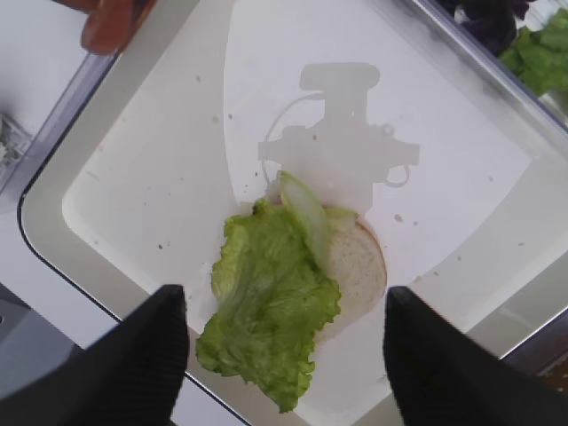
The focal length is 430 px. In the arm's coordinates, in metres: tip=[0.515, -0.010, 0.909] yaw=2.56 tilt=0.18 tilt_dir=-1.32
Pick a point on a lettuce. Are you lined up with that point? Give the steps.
Lettuce: pixel (271, 301)
Going straight down, the gripper lands at: (312, 213)
Error right in the picture ≈ -0.021 m
Error up in the picture ≈ -0.050 m
Picture right, in the arm's axes = (cos(yaw), sin(yaw)) = (cos(2.56), sin(2.56)) = (-0.836, 0.549)
Picture up, in the arm's axes = (-sin(yaw), cos(yaw)) = (-0.549, -0.836)
Move = error right * picture right + error up * picture up = -0.021 * (-0.836, 0.549) + (-0.050) * (-0.549, -0.836) = (0.045, 0.030) m
Target = tip + move = (0.515, -0.010) + (0.045, 0.030) = (0.560, 0.020) m
Distance to move = sqrt(0.045^2 + 0.030^2) = 0.054 m
Lined up (within 0.02 m)? 0.054 >= 0.02, so no
